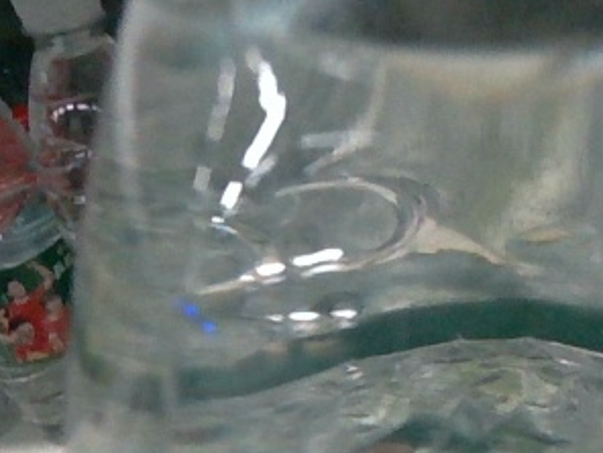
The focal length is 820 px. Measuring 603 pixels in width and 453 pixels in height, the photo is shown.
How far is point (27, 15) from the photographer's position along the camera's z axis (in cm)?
33.2

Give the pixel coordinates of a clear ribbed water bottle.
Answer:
(538,407)

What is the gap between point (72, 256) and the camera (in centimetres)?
38.2

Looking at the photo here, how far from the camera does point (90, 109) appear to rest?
0.34m

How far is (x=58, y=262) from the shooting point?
0.38 meters

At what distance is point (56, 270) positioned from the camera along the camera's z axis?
14.96 inches
